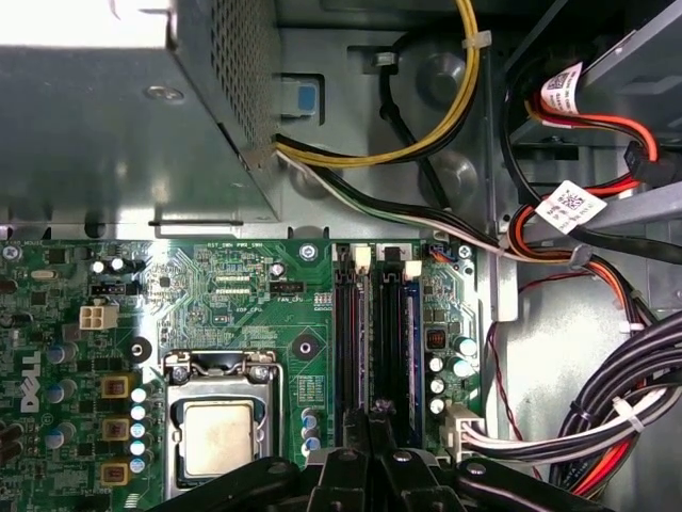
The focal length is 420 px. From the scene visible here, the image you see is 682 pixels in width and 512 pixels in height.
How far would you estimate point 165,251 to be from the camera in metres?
0.193

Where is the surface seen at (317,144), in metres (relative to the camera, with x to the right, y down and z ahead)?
(-0.011, -0.058, 0.210)

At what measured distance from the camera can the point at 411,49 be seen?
0.214 m

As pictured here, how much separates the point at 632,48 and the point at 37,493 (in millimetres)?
280

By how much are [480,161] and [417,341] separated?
0.322 feet

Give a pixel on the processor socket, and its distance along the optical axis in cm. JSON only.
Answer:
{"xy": [217, 431], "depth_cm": 18.3}

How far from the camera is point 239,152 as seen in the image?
0.330ft

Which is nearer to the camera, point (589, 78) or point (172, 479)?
point (589, 78)

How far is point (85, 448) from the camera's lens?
184mm

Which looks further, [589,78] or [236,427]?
[236,427]

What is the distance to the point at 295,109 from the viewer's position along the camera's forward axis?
8.27 inches

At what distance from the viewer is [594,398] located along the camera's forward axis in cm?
15.1

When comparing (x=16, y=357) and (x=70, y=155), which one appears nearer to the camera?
(x=70, y=155)

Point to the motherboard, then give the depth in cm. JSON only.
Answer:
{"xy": [246, 289], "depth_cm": 19.3}

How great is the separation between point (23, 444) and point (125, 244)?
97 mm

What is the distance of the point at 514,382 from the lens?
21.0 centimetres

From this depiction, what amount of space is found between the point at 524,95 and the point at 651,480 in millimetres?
206

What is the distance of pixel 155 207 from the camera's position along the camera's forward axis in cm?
16.3

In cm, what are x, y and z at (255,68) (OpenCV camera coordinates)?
(-2.5, -5.8, 12.6)
